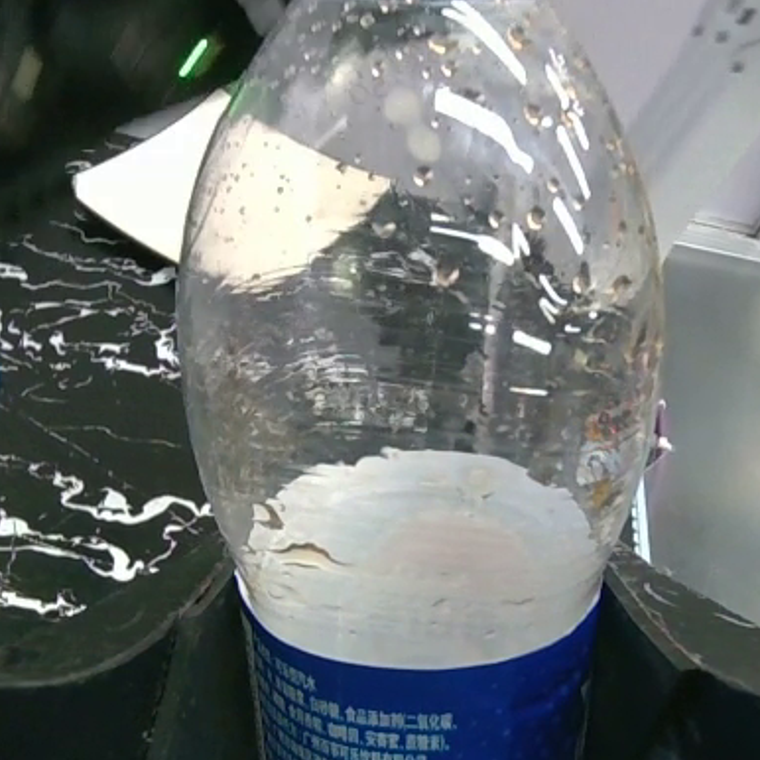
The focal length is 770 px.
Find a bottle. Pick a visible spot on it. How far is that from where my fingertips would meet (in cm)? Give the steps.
Where the fingertips would meet: pixel (428, 524), depth ≈ 14.9 cm
Bottle: pixel (420, 290), depth ≈ 7.4 cm
Ahead = object depth − fingertip depth = 7.4 − 14.9 = -7.5 cm
Right of the fingertips ≈ 0.0 cm
Down from the fingertips ≈ -3.2 cm
Total distance = √(ahead² + right² + down²) = √((-7.5)² + 0.0² + (-3.2)²) = 8.2 cm
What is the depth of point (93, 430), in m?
0.535
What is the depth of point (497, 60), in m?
0.074
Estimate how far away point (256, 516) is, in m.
0.084
